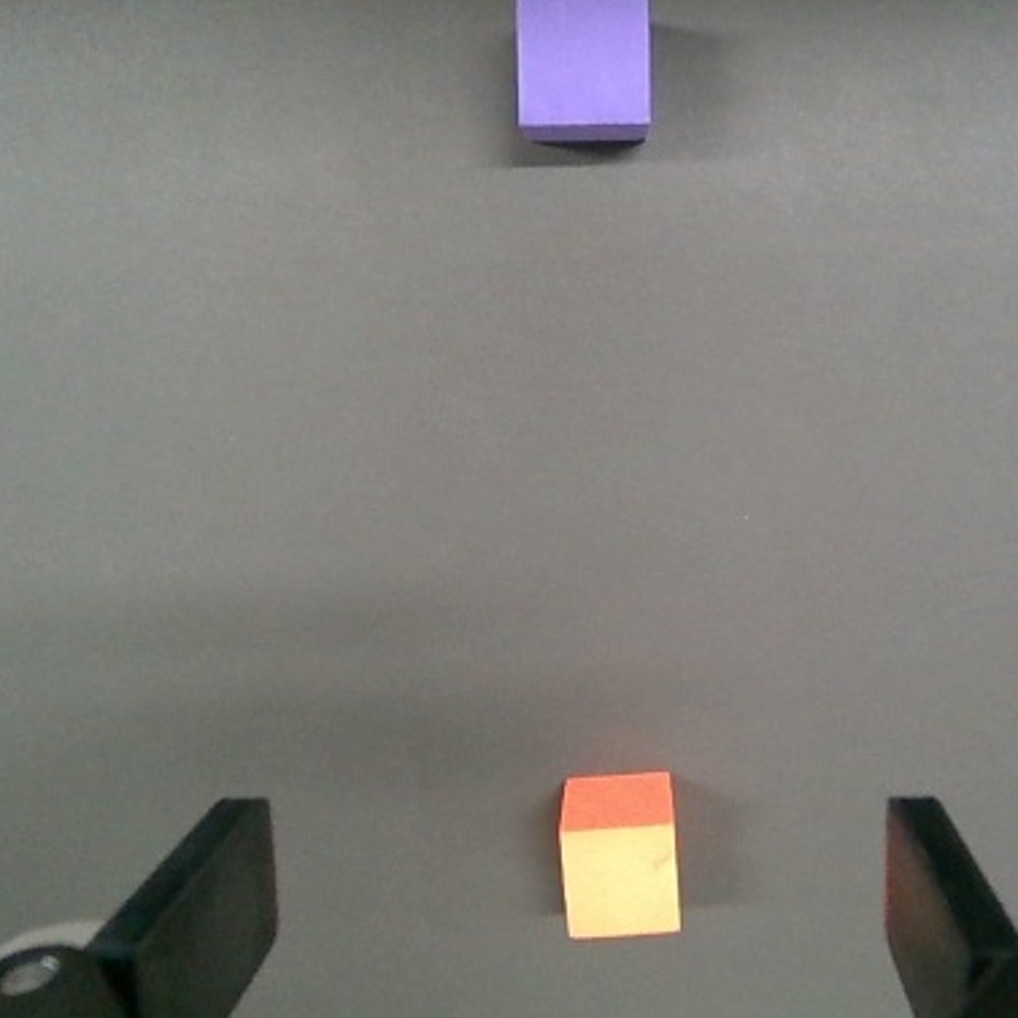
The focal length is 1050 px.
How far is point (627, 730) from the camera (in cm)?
60.3
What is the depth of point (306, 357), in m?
0.56
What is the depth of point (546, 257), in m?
0.56
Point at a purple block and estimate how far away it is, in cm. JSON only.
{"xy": [581, 60], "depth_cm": 48.9}
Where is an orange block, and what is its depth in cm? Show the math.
Pixel: (622, 857)
Opposite edges: (613, 776), (624, 935)
Span in pixels = √((624 - 613)² + (935 - 776)²) = 159 px
Physical span ≈ 8.4 cm
Depth = focal length × physical span / span in pixels = 1050 × 8.4 / 159 = 55.5 cm
